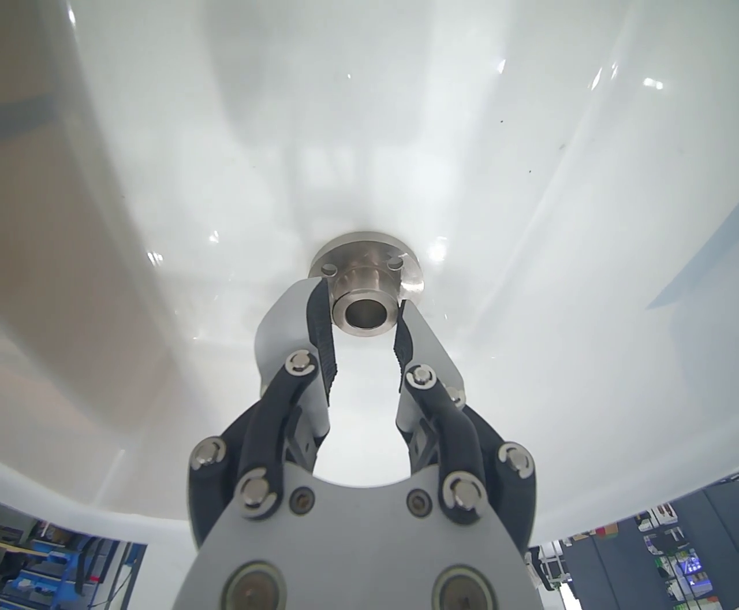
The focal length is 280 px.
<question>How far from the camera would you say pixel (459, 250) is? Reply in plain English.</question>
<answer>The depth is 127 mm.</answer>
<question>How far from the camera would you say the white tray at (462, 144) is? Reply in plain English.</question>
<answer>The depth is 97 mm.</answer>
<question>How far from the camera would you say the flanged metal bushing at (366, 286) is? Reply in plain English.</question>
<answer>The depth is 118 mm.</answer>
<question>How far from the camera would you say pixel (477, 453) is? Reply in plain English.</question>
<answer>The depth is 69 mm.</answer>
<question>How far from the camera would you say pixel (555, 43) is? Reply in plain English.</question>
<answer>The depth is 77 mm.</answer>
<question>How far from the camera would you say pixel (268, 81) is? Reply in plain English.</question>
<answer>The depth is 84 mm.</answer>
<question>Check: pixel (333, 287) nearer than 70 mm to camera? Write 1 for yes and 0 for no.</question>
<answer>0</answer>
